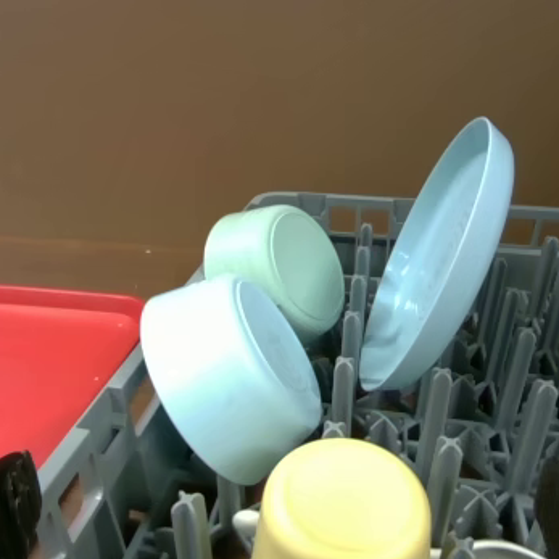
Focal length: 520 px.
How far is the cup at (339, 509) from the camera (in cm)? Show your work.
Actual size: about 5.7 cm
Edge pixels: (260, 509), (429, 509)
Size in the image = 429 - 260 = 169 px
Distance = focal length * actual size / size in the image = 520 * 5.7 / 169 = 17.5 cm
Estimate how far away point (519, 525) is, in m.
0.283
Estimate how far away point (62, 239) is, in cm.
68.2
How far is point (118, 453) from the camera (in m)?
0.243
